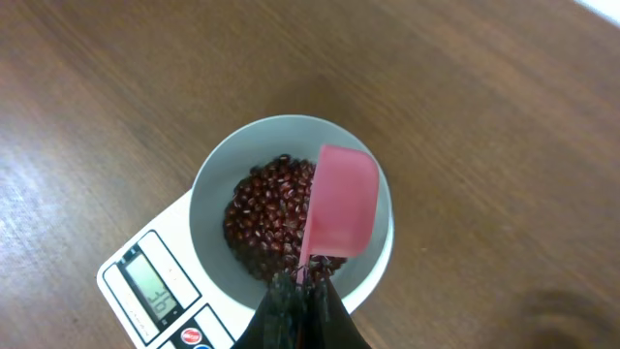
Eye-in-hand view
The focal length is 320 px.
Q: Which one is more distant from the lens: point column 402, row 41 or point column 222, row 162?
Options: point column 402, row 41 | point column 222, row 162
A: point column 402, row 41
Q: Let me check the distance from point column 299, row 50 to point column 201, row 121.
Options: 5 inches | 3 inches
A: 5 inches
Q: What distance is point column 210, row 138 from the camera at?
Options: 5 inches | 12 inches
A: 12 inches
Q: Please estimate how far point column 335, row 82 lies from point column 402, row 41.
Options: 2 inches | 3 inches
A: 3 inches
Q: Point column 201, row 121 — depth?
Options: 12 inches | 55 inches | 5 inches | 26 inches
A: 12 inches
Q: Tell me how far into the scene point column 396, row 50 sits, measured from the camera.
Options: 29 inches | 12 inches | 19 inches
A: 12 inches
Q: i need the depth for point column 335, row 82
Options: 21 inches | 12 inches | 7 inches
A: 12 inches
